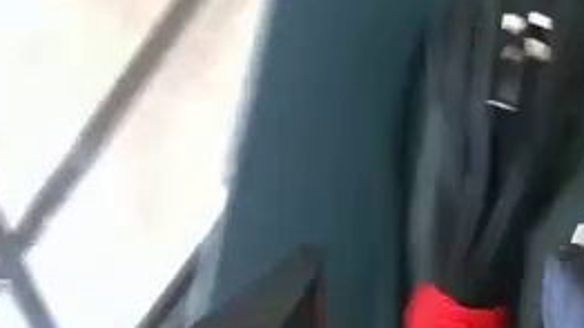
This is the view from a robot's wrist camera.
Could you estimate how far the dark teal bin located at 364,10 is from the camera (centimetres)? Number only. -> 21.3
Camera-wise, the spot at 295,25 or the spot at 50,137, which is closer? -> spot at 295,25
Is it the spot at 201,72 or the spot at 172,291 that's farther from the camera? -> spot at 201,72
What distance is the spot at 197,63 from the camera at (centimetres)? Number only. -> 167.1
Which is nearer to the camera, would you say: the spot at 172,79 or the spot at 466,271? -> spot at 466,271
Give the 3D distance separating the dark teal bin located at 364,10 and the spot at 50,137. In centimetres, please. Number only. -> 182.1
